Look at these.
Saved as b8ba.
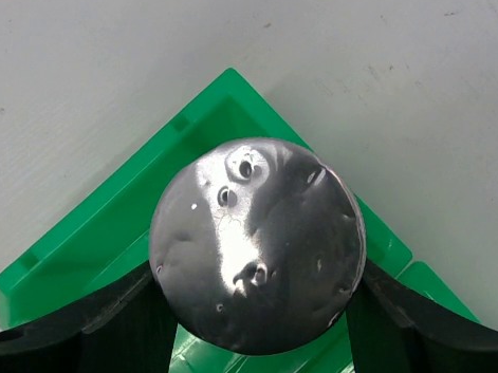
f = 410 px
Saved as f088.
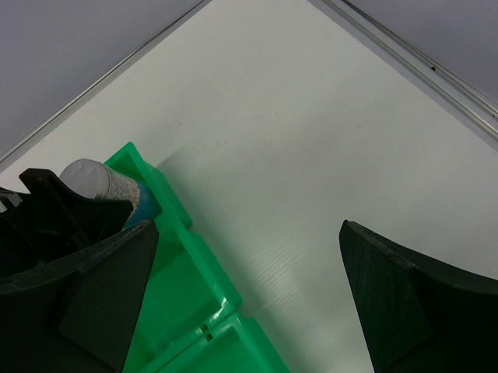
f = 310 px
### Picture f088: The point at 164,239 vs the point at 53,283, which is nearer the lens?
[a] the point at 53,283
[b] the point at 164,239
a

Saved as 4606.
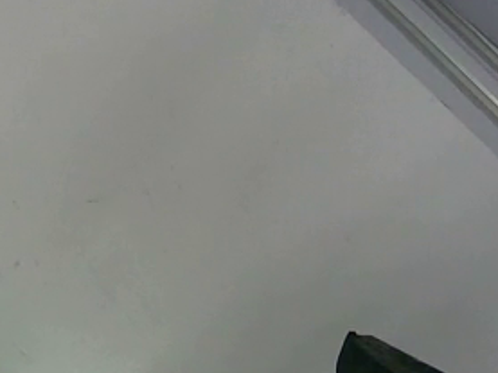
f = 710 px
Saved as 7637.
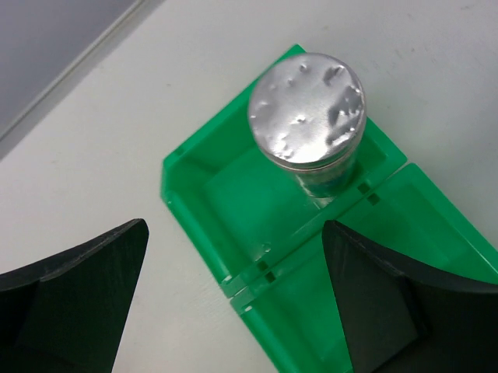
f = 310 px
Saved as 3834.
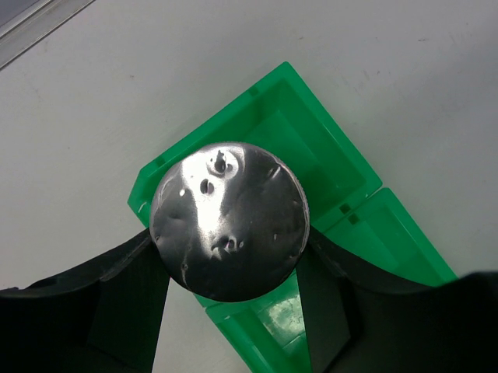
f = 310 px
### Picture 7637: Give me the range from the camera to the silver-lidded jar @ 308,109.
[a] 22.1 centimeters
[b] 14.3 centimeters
b

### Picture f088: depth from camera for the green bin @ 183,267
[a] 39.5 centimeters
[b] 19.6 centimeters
a

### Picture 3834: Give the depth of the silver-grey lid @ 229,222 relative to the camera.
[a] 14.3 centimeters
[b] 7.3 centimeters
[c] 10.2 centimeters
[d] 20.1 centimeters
c

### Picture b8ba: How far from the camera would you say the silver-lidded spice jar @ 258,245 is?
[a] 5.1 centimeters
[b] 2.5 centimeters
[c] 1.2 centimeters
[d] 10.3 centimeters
d

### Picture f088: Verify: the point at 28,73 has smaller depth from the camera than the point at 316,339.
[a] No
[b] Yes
a

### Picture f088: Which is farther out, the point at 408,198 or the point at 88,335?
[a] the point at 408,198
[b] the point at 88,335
a

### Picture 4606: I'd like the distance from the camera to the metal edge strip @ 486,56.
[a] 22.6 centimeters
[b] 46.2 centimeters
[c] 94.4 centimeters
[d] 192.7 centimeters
b

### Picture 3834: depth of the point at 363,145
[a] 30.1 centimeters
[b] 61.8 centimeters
a

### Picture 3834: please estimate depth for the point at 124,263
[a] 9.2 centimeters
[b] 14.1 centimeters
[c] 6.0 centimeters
a

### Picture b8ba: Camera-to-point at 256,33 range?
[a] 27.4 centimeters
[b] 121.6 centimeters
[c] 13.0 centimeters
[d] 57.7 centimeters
a

